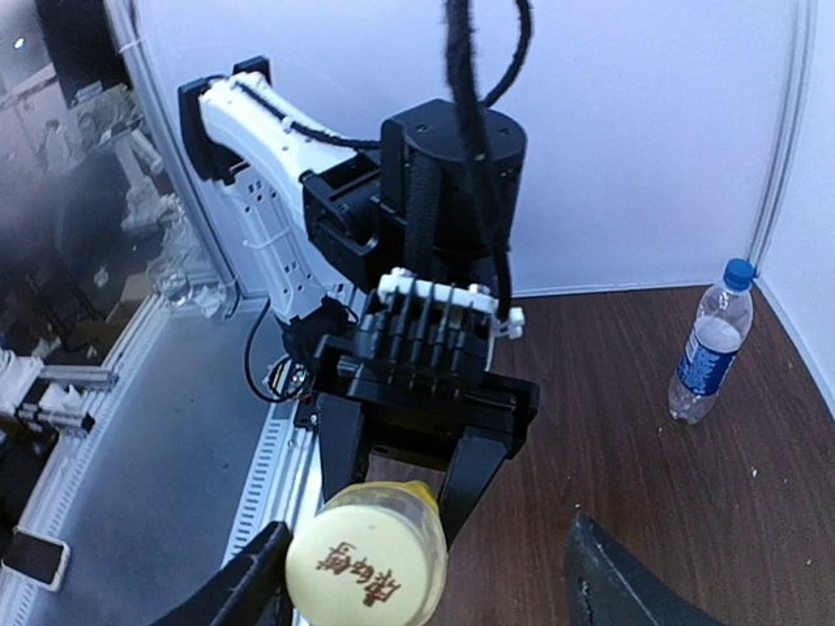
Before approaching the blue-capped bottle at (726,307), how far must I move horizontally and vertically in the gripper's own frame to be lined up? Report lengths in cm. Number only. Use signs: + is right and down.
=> [30.2, 6.0]
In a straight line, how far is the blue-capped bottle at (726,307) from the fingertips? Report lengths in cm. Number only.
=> 41.9
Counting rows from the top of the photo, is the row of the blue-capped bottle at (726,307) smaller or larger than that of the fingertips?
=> smaller
